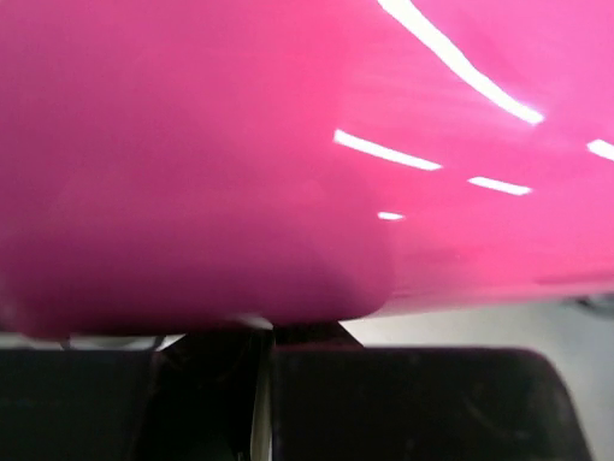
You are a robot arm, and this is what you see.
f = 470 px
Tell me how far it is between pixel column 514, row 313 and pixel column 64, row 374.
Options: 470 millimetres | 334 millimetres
334 millimetres
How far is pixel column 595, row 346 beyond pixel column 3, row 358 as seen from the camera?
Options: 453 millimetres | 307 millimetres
307 millimetres
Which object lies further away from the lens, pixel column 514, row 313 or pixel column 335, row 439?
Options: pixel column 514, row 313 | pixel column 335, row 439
pixel column 514, row 313
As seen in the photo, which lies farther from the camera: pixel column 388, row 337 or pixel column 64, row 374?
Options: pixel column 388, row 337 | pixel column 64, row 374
pixel column 388, row 337
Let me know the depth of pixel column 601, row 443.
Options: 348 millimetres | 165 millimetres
348 millimetres
